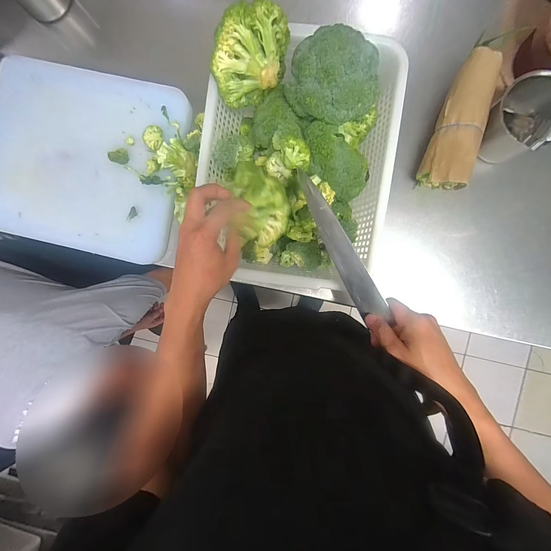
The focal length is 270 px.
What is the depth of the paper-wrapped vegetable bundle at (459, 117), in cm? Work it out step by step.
Edge pixels: (491, 47), (438, 188)
True size ≈ 26.4 cm
Size in pixels = sqrt((491 - 438)^2 + (188 - 47)^2) = 151 px
Depth = focal length * true size / size in pixels = 270 * 26.4 / 151 = 47.2 cm
